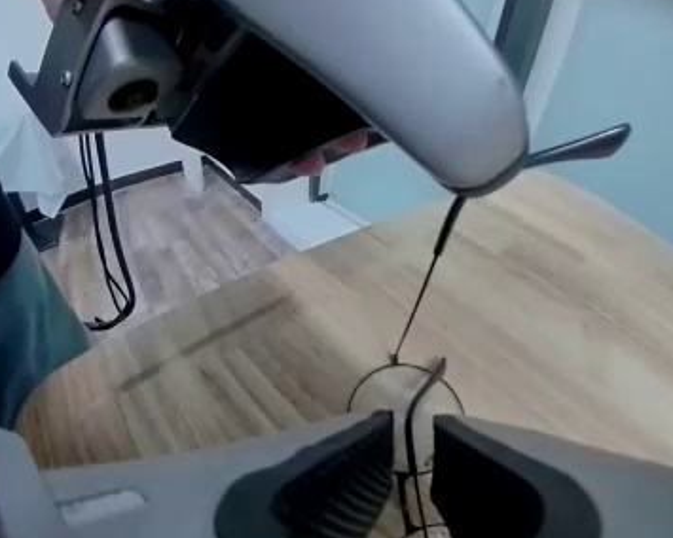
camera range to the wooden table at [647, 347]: 139 mm
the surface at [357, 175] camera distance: 1546 mm
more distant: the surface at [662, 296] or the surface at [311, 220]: The surface at [311, 220]
